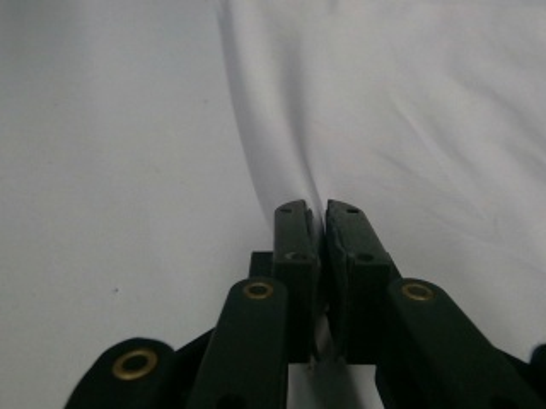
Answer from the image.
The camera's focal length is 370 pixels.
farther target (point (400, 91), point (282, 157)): point (400, 91)
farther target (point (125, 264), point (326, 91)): point (326, 91)
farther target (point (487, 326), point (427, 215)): point (427, 215)
